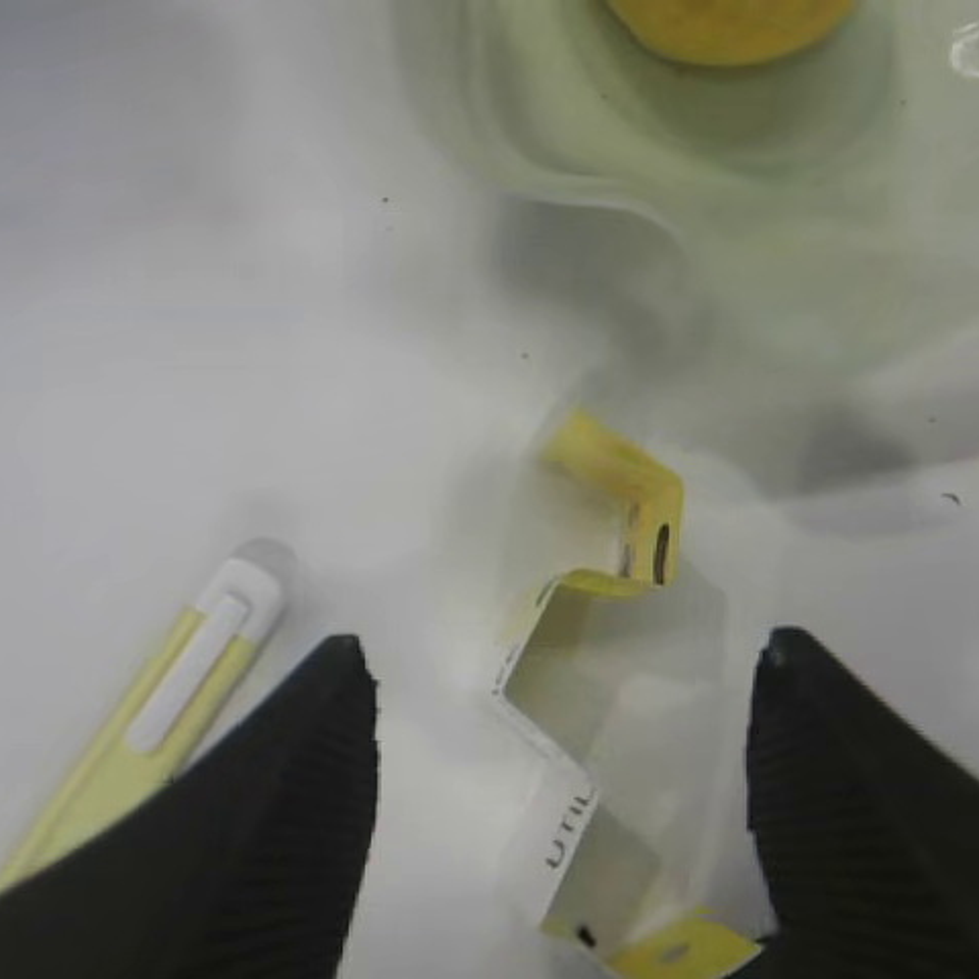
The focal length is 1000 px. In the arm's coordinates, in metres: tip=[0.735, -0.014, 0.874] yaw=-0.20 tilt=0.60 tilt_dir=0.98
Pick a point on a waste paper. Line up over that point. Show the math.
Waste paper: at (570, 833)
Spot straight below the gripper: (443, 628)
Gap right in the picture ≈ 0.025 m
Gap up in the picture ≈ -0.040 m
Picture right, in the arm's axes = (cos(yaw), sin(yaw)) = (cos(-0.20), sin(-0.20)) = (0.980, -0.199)
Picture up, in the arm's axes = (-sin(yaw), cos(yaw)) = (0.199, 0.980)
Move = gap right * picture right + gap up * picture up = 0.025 * (0.980, -0.199) + (-0.040) * (0.199, 0.980) = (0.017, -0.044) m
Target = tip + move = (0.735, -0.014) + (0.017, -0.044) = (0.752, -0.058) m
Length of the move = sqrt(0.017^2 + (-0.044)^2) = 0.047 m
Lined up before the move (within 0.02 m)? 0.047 >= 0.02, so no
